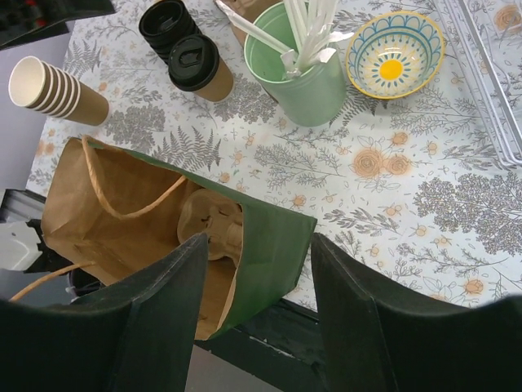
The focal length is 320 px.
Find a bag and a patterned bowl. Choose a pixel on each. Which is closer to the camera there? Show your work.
Bag: pixel (96, 220), depth: about 36.9 cm
Patterned bowl: pixel (395, 52), depth: about 46.4 cm
Compare the depths: 36.9 < 46.4
Answer: bag
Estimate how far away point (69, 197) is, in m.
0.339
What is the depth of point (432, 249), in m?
0.432
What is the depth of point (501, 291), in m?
0.400
